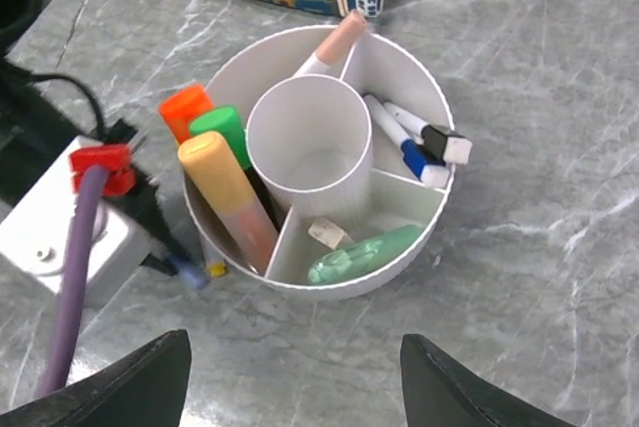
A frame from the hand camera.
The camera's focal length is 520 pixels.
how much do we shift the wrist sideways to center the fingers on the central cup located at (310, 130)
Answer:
Right 0.004 meters.
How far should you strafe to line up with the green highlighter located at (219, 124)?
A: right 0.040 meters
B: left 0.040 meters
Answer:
B: left 0.040 meters
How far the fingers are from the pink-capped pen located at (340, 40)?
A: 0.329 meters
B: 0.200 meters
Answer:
B: 0.200 meters
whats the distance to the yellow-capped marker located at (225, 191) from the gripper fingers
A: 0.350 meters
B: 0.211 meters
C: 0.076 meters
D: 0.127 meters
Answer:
D: 0.127 meters
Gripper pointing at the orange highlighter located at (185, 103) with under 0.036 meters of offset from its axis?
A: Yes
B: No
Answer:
B: No
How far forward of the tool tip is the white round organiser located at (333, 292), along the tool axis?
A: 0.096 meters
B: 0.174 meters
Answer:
A: 0.096 meters
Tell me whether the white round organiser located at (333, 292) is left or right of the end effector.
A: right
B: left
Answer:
A: right
